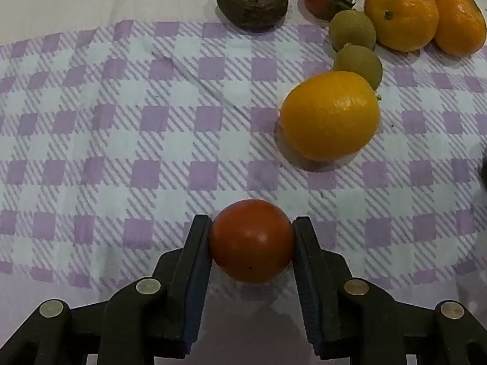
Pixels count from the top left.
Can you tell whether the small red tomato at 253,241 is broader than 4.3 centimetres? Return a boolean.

false

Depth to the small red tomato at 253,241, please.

Somewhere near 9.9 centimetres.

